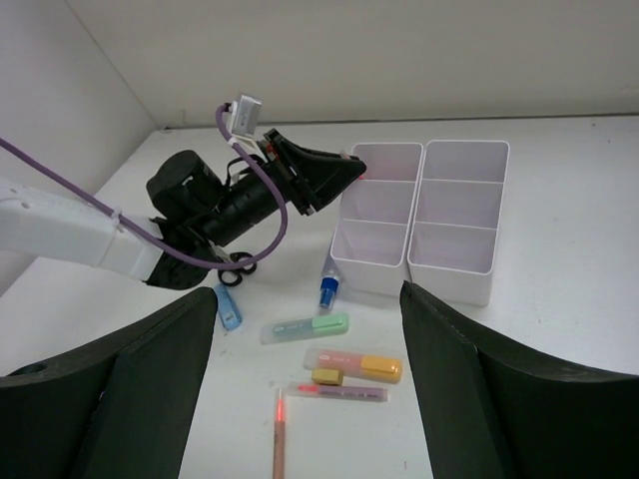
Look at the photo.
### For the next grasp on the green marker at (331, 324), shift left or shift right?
right

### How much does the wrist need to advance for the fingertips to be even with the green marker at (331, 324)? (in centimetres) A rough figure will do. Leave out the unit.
16

